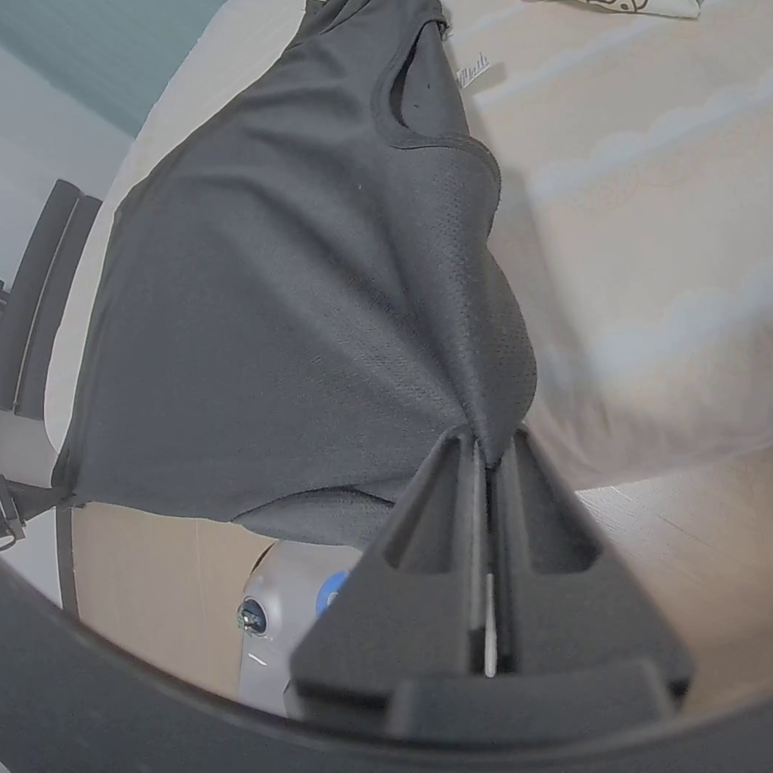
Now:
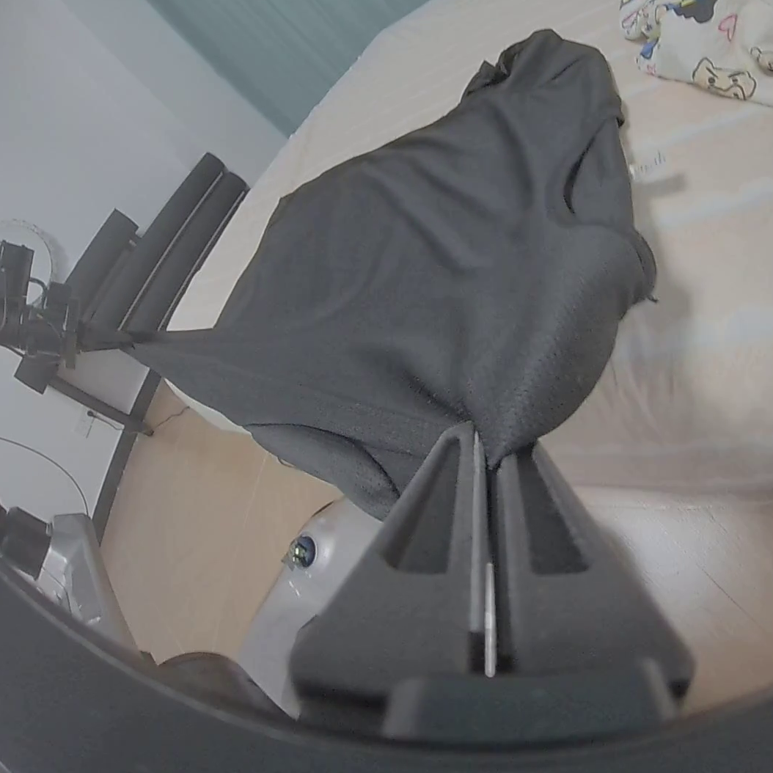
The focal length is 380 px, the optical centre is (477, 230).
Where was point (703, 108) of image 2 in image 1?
[585, 28]
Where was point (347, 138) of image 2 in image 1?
[182, 134]
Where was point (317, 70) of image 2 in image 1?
[161, 62]
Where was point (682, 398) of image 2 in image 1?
[622, 429]
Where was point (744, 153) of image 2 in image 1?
[649, 77]
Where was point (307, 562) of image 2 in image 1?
[261, 628]
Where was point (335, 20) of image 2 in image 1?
[172, 3]
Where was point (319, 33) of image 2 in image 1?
[156, 20]
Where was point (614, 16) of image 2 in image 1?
out of view
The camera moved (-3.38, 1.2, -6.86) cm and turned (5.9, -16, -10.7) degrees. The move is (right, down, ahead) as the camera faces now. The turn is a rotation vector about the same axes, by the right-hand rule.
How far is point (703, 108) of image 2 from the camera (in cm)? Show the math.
In image 1: (585, 28)
Lens distortion: too large to triangulate
Depth by eye ≈ 25.5 cm
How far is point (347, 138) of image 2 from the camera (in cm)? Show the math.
In image 1: (182, 134)
Lens distortion: too large to triangulate
Depth by eye ≈ 68.7 cm
